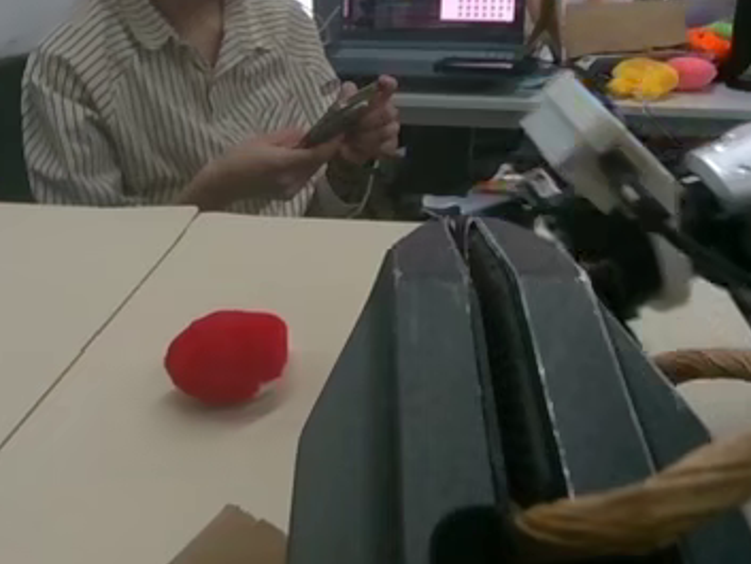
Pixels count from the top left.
Looking from the camera, on which side of the red toy would you fail to find the twine handle, right or left?
left
Stretching a string straight from the camera to each, which of the red toy or the twine handle needs more string?
the red toy
If a reach ended at the red toy instead of the twine handle, which way must the arm go to fix it, left or right?
right
If the red toy and the twine handle were towed in a line straight toward the camera, would the red toy be in front?
no
